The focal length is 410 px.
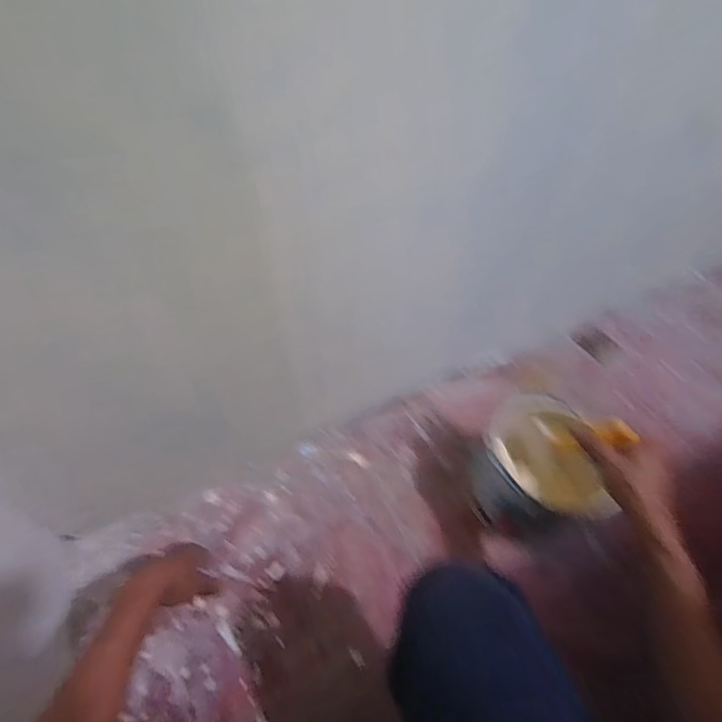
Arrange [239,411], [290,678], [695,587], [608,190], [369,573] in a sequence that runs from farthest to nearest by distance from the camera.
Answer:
[608,190] → [239,411] → [369,573] → [290,678] → [695,587]

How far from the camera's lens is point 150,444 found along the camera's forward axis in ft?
2.284

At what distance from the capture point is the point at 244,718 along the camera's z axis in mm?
590

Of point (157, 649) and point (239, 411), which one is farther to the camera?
point (239, 411)

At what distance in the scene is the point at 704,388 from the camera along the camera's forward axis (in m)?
0.952

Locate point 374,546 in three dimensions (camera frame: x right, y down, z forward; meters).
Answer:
(0.019, 0.314, 0.735)

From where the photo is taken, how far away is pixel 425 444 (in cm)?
85.2

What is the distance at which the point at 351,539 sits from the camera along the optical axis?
2.431 ft

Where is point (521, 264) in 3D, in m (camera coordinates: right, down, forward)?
(0.376, -0.233, 0.988)

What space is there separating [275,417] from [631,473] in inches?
22.71

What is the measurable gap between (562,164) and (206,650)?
1.149 metres

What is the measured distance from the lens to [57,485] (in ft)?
1.902

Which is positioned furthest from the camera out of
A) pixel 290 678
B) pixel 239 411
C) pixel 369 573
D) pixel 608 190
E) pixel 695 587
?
pixel 608 190

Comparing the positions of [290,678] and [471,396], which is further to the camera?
[471,396]

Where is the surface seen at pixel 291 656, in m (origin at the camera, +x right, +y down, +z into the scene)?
(-0.106, 0.434, 0.636)

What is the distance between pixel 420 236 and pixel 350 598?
709 millimetres

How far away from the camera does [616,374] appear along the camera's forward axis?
3.236 feet

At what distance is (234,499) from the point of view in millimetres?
781

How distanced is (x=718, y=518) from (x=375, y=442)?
0.623 metres

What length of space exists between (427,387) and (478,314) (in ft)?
0.690

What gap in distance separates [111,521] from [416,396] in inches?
24.39

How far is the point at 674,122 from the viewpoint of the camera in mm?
926

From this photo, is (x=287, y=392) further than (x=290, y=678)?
Yes
